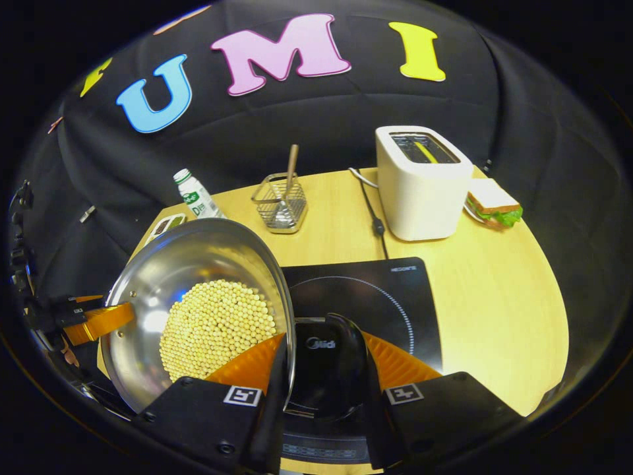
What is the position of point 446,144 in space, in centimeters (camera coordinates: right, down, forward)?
(22.5, -18.7, 28.7)

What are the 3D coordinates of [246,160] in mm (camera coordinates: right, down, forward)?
(-252, -313, 686)

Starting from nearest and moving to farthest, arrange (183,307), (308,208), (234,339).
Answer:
(234,339) → (183,307) → (308,208)

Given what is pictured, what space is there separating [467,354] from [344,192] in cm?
47.2

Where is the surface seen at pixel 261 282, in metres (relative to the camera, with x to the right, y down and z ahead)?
(-0.053, 0.049, 0.197)

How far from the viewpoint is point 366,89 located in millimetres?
483

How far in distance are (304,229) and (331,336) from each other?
1.124 ft

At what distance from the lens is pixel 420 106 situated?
50.8cm

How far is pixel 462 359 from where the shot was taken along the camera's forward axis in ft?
0.63

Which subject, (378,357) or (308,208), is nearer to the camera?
(378,357)

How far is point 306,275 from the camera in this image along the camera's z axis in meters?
0.30

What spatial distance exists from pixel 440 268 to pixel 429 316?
12.3cm

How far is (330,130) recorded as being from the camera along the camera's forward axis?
1.989 ft

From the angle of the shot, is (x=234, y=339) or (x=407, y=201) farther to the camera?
(x=407, y=201)

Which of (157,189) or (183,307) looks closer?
(183,307)

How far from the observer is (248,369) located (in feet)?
0.27

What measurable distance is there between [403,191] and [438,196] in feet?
0.18

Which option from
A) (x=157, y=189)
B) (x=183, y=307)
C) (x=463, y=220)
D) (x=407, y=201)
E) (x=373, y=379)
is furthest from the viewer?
(x=157, y=189)

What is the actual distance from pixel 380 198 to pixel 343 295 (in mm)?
302

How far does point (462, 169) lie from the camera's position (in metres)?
0.23

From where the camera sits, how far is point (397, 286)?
0.26 m

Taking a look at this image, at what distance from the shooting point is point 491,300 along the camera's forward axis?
23.7 centimetres

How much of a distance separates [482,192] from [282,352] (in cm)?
47.3
